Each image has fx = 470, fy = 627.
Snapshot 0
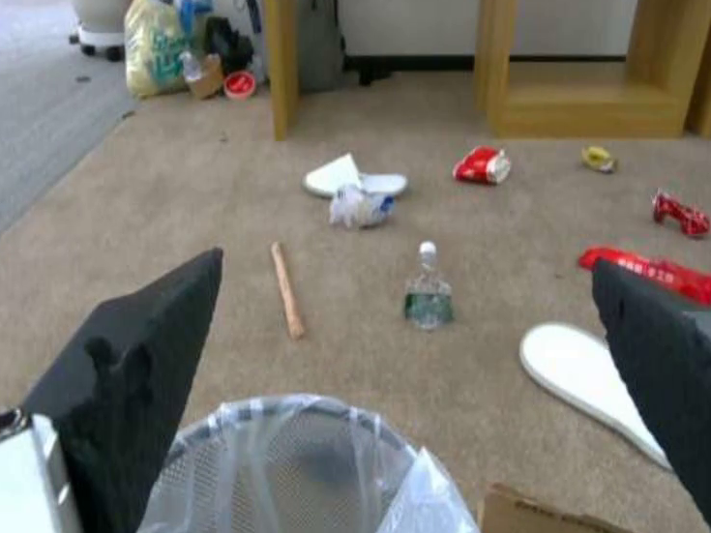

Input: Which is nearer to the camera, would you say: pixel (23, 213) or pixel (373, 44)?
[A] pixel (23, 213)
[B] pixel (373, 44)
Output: A
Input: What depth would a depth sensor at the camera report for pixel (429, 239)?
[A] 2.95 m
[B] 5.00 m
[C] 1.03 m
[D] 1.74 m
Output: C
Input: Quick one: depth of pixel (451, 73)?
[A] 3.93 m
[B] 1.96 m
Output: B
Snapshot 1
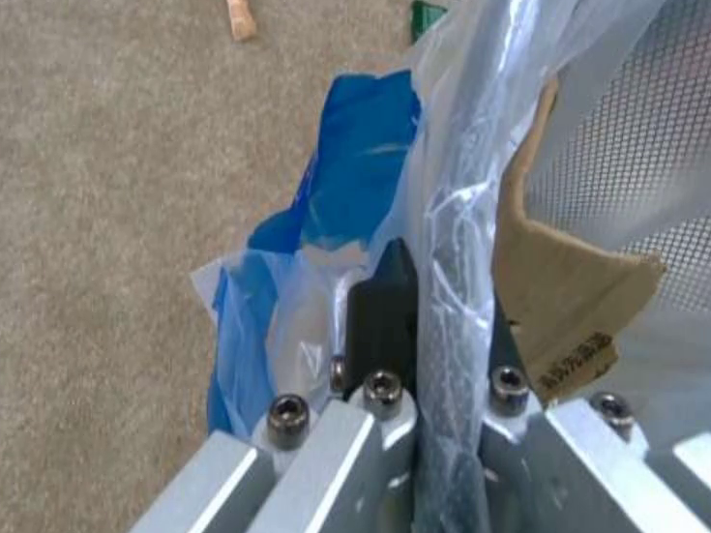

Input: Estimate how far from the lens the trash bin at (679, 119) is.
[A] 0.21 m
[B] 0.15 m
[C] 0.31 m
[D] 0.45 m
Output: A
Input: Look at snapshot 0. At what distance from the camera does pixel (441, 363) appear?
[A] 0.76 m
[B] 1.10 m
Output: A
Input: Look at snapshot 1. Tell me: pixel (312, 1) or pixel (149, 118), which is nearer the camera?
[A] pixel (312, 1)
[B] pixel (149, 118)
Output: B
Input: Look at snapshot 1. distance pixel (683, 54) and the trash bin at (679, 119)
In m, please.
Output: 0.02 m
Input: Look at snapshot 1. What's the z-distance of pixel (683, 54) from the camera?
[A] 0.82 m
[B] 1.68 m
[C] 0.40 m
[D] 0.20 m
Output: D
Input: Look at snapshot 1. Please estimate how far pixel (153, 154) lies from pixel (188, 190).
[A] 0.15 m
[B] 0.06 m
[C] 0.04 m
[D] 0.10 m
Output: C
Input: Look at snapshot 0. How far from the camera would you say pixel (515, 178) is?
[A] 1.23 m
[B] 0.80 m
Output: A
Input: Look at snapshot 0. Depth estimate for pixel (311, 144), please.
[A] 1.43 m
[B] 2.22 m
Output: A
